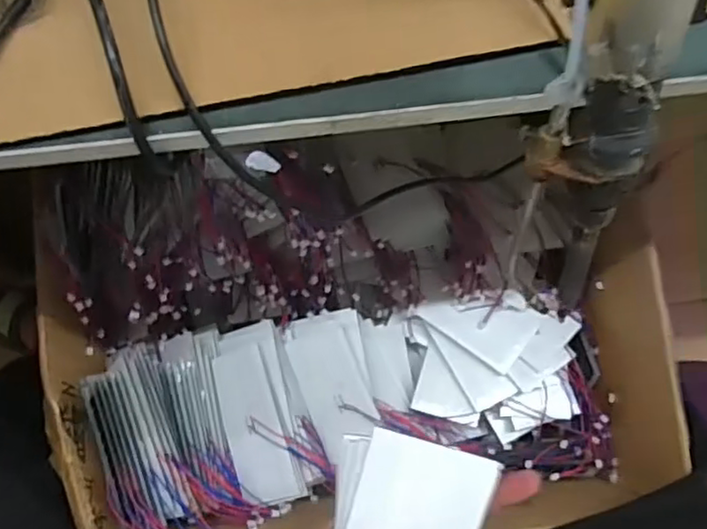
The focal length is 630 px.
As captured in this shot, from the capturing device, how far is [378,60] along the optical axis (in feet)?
0.932

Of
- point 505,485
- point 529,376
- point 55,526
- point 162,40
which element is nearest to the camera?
point 162,40

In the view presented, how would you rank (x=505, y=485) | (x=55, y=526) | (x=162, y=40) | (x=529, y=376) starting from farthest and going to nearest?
(x=529, y=376), (x=55, y=526), (x=505, y=485), (x=162, y=40)

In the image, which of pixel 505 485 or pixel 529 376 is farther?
pixel 529 376

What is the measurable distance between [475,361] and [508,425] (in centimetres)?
7.1

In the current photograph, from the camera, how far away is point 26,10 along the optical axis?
270mm

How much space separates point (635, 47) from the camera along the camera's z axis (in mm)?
162

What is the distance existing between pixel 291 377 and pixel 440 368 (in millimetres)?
149

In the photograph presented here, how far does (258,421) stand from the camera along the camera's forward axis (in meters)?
0.551

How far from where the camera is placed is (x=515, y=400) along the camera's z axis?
2.009ft

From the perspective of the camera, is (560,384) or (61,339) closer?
(61,339)

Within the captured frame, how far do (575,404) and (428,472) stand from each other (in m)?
0.340

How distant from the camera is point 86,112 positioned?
10.50 inches

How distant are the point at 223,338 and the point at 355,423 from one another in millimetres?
153

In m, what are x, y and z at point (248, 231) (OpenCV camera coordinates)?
(-0.093, -0.026, 0.535)

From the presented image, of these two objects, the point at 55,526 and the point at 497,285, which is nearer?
the point at 55,526

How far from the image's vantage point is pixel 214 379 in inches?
22.79

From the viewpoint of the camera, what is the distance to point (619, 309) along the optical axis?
58.3 centimetres

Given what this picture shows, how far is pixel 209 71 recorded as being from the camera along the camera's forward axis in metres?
0.276

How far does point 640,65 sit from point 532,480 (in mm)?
267

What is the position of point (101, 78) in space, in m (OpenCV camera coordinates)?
(-0.109, -0.079, 0.267)

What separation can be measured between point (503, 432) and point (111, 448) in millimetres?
366

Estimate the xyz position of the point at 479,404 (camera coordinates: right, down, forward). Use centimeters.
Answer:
(11.8, 13.7, 60.2)
